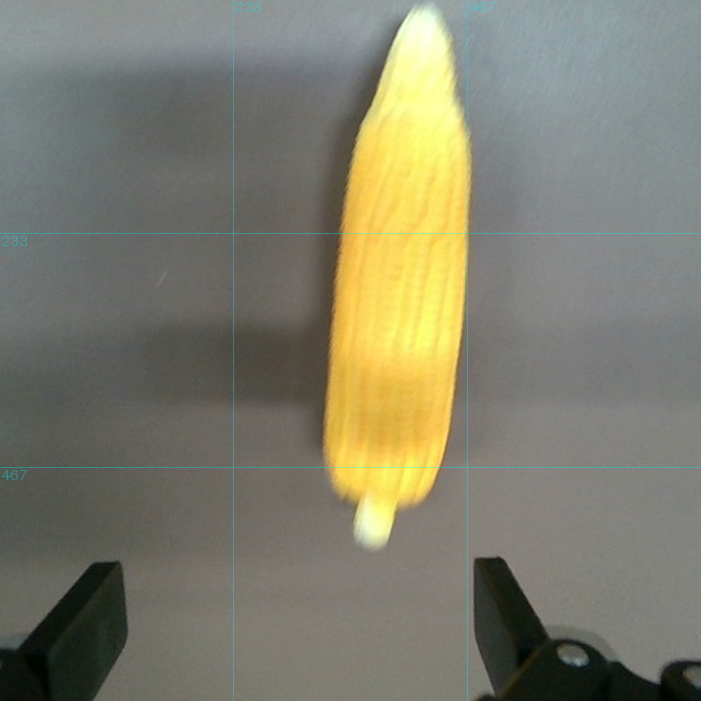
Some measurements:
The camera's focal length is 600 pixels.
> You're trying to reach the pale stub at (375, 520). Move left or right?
right
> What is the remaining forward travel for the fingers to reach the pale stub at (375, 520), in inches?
3.3
